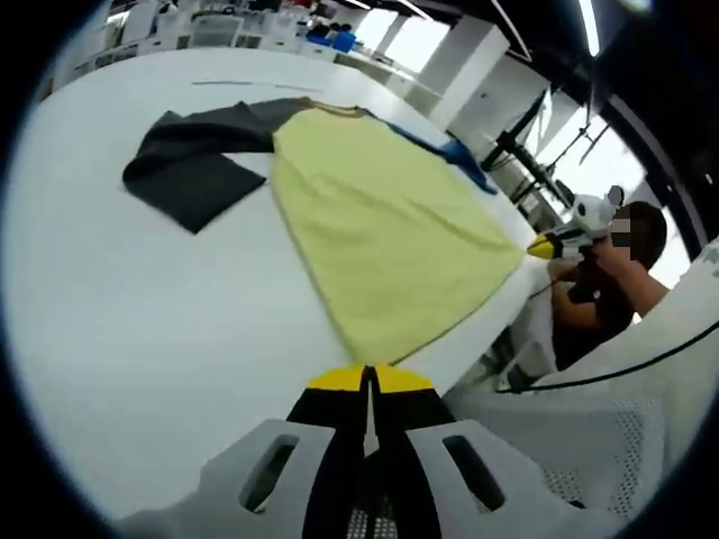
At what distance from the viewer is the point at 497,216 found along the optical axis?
421mm

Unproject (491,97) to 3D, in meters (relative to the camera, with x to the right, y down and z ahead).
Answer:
(2.375, -3.274, 3.298)

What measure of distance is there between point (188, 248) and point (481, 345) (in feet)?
0.86

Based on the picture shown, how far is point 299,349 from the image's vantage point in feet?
0.44

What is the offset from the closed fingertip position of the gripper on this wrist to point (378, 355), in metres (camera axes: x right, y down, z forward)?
(0.009, 0.009, 0.028)

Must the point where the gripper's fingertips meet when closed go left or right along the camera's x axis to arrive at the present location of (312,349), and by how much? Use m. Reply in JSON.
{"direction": "left", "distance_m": 0.032}

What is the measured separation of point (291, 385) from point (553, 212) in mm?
2118

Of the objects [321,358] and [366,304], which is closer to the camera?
[321,358]

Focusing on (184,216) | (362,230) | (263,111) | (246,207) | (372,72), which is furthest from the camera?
(372,72)

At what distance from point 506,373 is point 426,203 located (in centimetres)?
80.5

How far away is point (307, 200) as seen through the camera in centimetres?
20.7

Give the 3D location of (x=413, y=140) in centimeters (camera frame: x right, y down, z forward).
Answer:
(9.1, -25.4, 43.2)

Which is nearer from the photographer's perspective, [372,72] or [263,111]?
[263,111]

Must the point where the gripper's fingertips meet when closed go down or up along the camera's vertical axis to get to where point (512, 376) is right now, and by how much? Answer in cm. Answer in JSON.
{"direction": "down", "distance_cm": 38.1}

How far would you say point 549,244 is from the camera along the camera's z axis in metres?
0.31

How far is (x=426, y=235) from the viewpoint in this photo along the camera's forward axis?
0.26m

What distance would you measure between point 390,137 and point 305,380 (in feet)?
1.34

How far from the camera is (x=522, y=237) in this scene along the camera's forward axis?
1.447ft

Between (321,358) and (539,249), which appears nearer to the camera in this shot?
(321,358)

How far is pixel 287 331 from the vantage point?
0.14 meters

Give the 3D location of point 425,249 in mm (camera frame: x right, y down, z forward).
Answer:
(58, -17, 241)

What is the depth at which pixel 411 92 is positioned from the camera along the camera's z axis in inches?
133.04

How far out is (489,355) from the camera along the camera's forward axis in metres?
0.91

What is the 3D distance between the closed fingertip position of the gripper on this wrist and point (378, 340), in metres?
0.04

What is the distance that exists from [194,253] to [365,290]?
0.432 feet

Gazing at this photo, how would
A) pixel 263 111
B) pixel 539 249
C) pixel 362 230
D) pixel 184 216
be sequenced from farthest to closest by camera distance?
pixel 539 249
pixel 263 111
pixel 362 230
pixel 184 216

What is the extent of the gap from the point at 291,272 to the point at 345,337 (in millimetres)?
60
